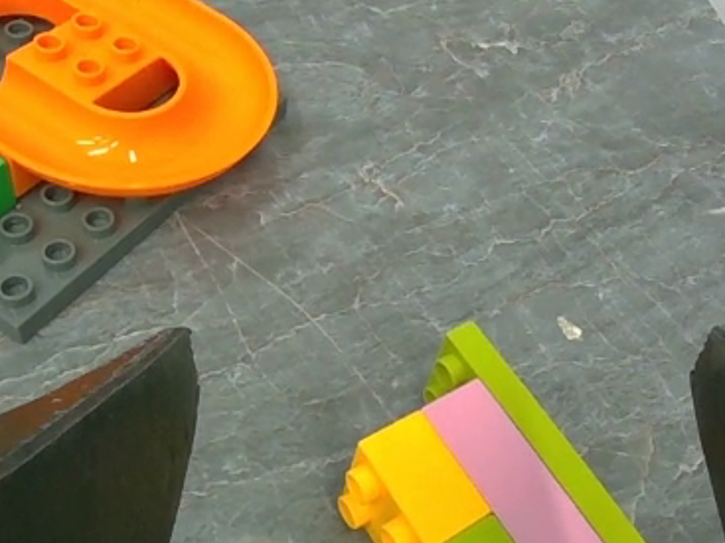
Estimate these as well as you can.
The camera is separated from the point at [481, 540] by 0.20 metres.
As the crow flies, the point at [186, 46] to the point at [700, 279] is 0.20 metres.
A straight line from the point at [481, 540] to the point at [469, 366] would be 0.05 metres long.
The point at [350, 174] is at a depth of 0.31 metres.
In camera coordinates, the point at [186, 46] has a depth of 0.30 metres.
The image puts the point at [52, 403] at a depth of 0.11 metres.
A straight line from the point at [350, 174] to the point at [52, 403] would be 0.21 metres long.
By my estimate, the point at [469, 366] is 0.23 metres from the camera.
